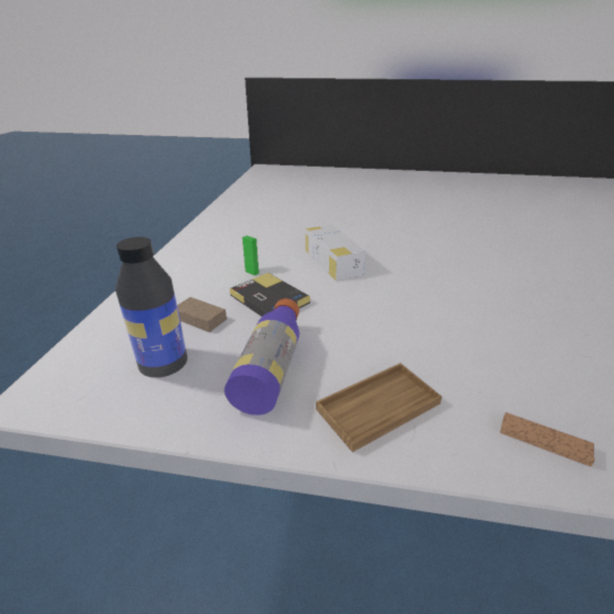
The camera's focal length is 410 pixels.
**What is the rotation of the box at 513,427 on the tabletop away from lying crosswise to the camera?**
Around 30°

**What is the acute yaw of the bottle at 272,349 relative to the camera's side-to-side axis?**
Around 79°

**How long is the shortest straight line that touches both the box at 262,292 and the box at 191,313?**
Around 0.035 meters

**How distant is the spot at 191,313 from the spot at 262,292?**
Around 0.099 meters

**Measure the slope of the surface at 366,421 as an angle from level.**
Around 0°

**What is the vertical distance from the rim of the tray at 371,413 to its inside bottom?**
Around 0.008 meters

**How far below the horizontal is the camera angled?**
Around 33°

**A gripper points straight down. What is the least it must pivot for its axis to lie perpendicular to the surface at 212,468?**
Around 90°

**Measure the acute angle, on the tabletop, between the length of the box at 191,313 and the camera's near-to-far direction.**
Around 59°

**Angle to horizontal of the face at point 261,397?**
Around 90°

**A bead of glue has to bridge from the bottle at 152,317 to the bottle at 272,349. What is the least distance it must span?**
Around 0.068 meters

